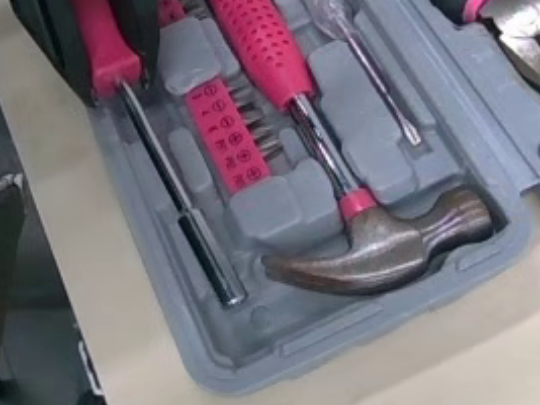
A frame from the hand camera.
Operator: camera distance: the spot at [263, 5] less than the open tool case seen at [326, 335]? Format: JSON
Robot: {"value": false}
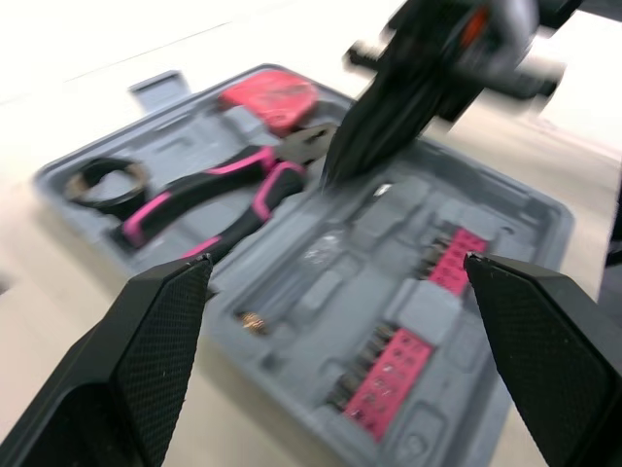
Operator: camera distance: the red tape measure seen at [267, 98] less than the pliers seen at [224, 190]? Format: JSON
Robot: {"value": false}
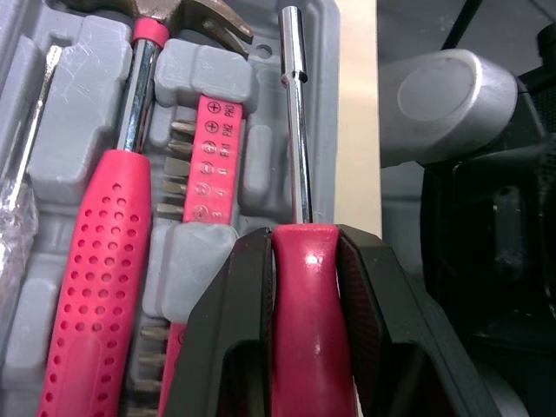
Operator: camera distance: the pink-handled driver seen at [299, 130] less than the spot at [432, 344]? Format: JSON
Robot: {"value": false}
